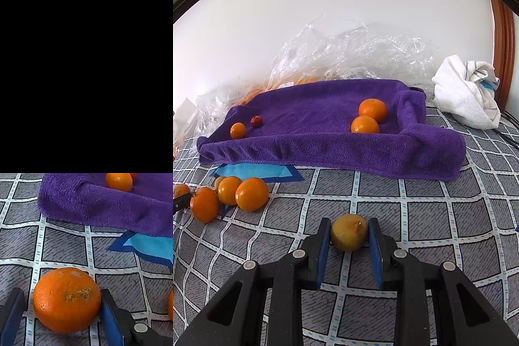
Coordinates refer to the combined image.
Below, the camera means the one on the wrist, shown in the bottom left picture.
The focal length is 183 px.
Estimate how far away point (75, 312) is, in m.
0.094
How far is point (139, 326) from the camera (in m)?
0.074
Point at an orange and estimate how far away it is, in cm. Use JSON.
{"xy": [66, 299], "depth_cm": 9.6}
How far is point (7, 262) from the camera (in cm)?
13.7
